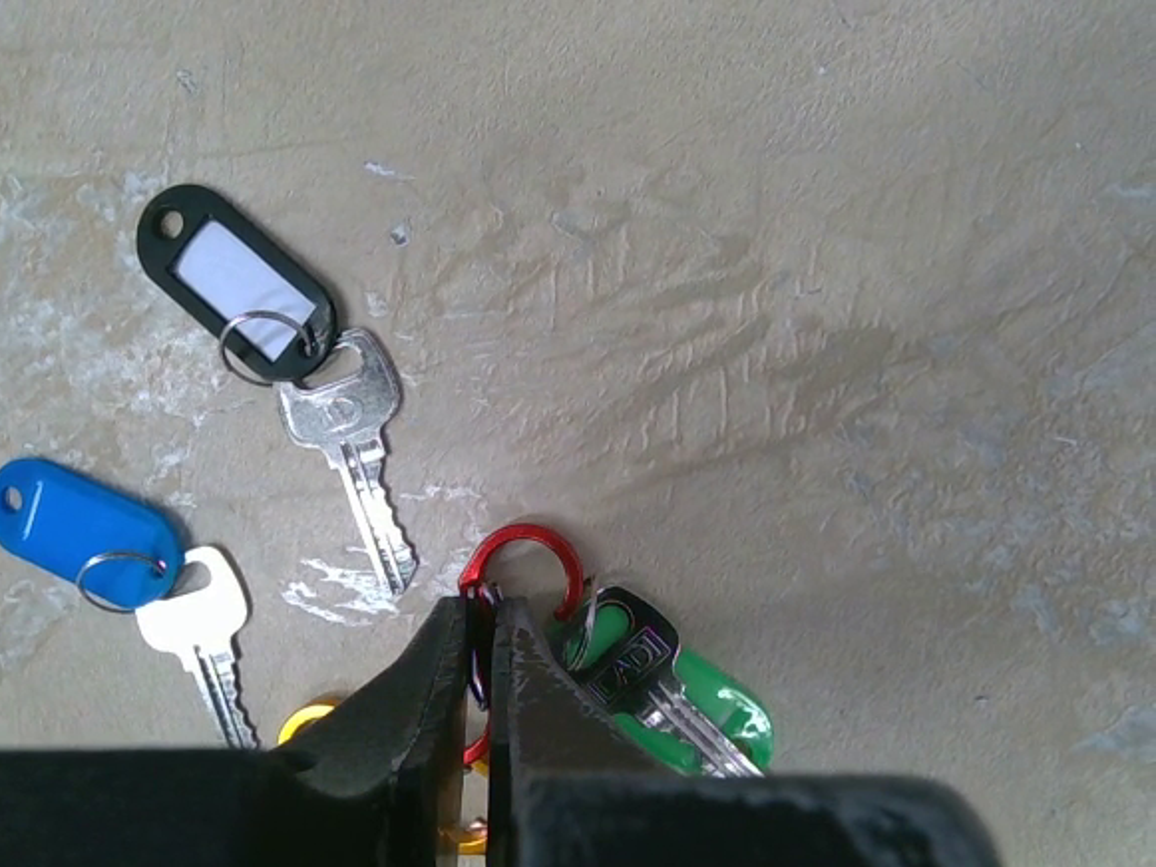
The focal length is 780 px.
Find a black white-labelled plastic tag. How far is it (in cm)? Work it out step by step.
Position in the image: (211, 259)
Edge pixels: (150, 204), (322, 360)
Span in pixels = sqrt((322 - 150)^2 + (360 - 204)^2) = 232 px
True span ≈ 4.8 cm
Depth = focal length * true span / span in pixels = 780 * 4.8 / 232 = 16.1 cm
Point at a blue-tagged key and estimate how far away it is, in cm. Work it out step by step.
Position in the image: (62, 521)
Edge pixels: (59, 576), (104, 487)
Span in pixels = sqrt((104 - 59)^2 + (576 - 487)^2) = 100 px
True span ≈ 2.2 cm
Depth = focal length * true span / span in pixels = 780 * 2.2 / 100 = 17.2 cm
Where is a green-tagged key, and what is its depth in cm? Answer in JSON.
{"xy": [671, 700], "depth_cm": 14.6}
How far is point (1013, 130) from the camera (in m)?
0.131
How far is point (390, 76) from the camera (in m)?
0.147
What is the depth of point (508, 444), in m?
0.151
